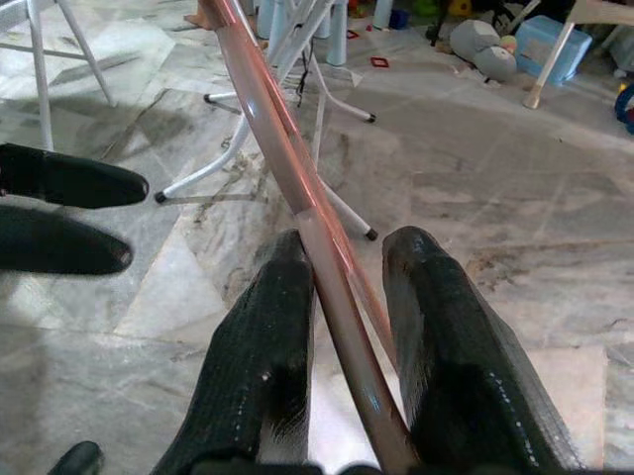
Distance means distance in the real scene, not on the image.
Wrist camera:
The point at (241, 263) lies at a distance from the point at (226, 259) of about 40 mm.
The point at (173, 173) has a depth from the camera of 1204 mm.
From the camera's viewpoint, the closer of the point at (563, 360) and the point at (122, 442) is the point at (122, 442).
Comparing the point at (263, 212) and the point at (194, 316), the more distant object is the point at (263, 212).
